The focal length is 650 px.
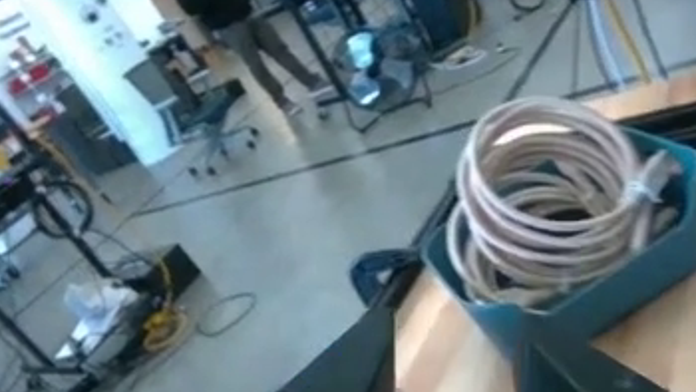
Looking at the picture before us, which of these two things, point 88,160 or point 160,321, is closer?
point 160,321

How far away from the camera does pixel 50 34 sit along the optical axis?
4723 millimetres

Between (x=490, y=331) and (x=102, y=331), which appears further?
(x=102, y=331)

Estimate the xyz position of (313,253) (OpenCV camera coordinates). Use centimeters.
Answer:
(-15.7, 27.2, 303.7)

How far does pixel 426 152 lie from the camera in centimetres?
338.0

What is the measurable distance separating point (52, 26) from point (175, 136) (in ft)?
3.635

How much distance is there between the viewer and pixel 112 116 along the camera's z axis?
495.8 cm

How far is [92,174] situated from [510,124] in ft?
15.963

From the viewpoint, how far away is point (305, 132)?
4.820 meters

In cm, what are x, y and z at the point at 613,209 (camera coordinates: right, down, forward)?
(20.6, 1.1, 48.6)

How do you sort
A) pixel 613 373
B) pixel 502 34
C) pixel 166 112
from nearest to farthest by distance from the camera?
pixel 613 373
pixel 502 34
pixel 166 112

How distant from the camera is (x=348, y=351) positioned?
0.089 meters

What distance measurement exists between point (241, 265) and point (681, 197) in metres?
3.024

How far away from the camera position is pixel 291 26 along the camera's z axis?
4583mm

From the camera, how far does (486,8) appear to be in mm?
4555

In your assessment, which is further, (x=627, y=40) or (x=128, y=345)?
(x=128, y=345)

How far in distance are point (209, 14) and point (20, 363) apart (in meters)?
2.447

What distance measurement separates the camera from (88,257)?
3.339 metres

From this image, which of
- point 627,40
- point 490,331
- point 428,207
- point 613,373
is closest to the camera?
point 613,373

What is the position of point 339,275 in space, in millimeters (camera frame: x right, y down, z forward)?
(-33, 338, 2726)

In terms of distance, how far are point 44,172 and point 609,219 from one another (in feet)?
9.787

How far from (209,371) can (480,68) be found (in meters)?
2.496

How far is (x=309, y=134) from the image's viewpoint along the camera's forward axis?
15.565ft
